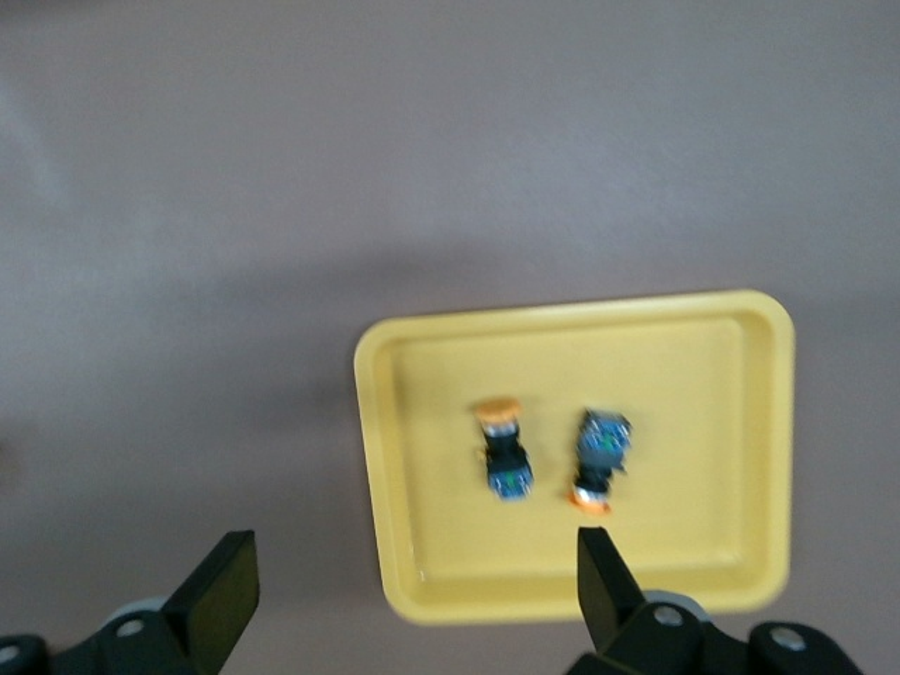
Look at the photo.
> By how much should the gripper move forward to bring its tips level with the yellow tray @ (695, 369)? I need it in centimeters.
I'd say 27.4cm.
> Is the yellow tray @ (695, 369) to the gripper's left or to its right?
Right, I think.
